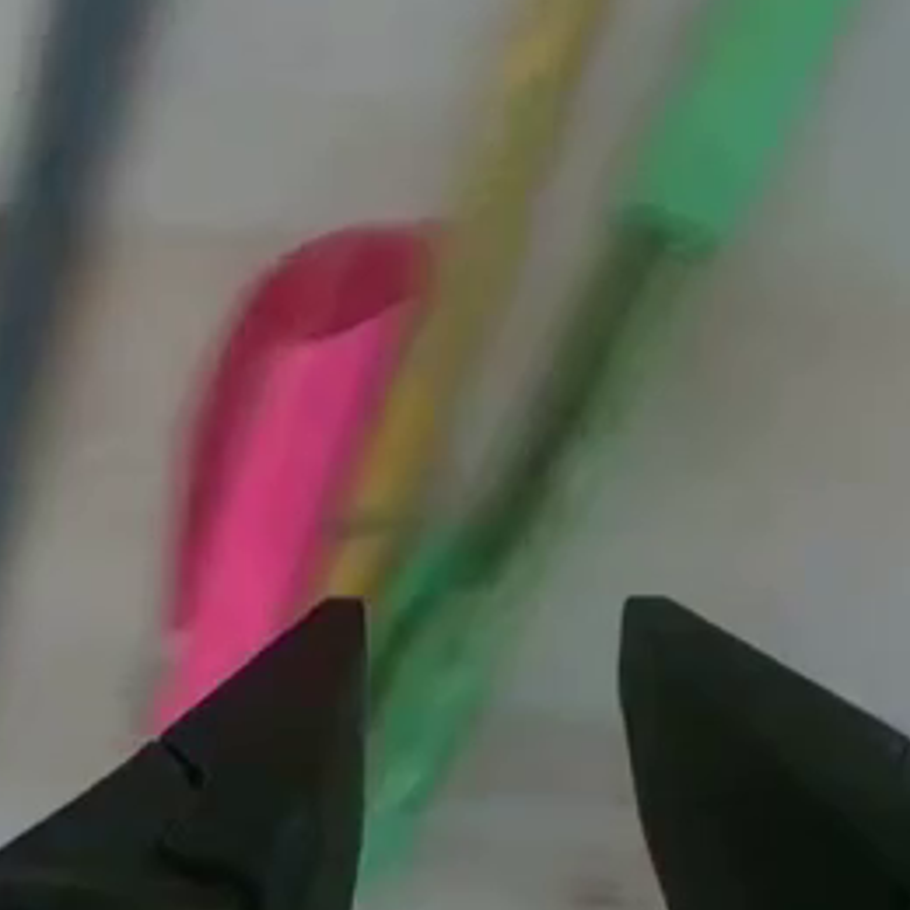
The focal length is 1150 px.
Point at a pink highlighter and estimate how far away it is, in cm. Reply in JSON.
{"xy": [309, 351], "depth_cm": 12.0}
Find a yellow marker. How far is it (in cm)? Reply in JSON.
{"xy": [537, 68], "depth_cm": 11.4}
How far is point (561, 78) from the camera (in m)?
0.11
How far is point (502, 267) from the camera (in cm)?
12.0
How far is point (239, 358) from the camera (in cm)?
12.5
